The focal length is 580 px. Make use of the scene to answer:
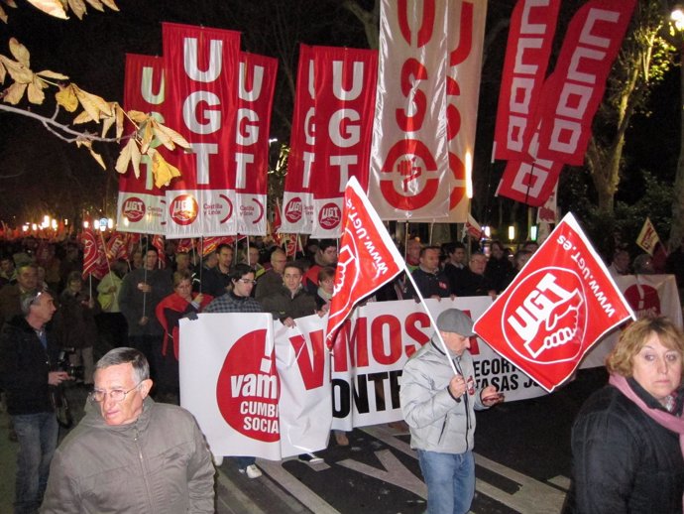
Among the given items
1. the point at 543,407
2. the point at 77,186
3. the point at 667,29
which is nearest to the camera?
the point at 543,407

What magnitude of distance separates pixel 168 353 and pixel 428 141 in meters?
4.49

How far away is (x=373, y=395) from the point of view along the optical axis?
642 cm

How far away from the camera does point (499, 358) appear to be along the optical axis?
23.9 ft

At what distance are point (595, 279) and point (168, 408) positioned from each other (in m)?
2.61

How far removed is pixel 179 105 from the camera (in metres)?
7.77

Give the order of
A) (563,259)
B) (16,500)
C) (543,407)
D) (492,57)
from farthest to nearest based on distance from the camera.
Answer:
(492,57) → (543,407) → (16,500) → (563,259)

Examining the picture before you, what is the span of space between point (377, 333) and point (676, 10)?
1152 centimetres

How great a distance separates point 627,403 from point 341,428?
4113mm

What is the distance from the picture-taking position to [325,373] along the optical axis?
5.95 meters

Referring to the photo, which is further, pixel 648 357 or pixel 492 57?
pixel 492 57

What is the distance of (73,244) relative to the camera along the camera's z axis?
1628 cm

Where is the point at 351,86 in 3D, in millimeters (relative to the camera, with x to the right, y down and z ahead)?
(147, -2654, 9094)

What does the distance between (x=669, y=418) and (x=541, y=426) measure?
4.81 m

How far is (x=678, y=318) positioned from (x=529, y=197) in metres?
3.13

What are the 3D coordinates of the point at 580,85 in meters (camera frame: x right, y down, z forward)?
(3.69, -2.65, 9.02)

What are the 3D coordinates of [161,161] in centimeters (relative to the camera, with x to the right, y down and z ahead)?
(-91, -48, 293)

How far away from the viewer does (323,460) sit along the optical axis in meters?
5.83

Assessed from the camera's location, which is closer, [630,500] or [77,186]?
[630,500]

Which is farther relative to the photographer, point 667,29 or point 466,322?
point 667,29

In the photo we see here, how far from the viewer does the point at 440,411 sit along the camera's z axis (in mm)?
3527

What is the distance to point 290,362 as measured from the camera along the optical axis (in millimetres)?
5758

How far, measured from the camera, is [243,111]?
8320 millimetres
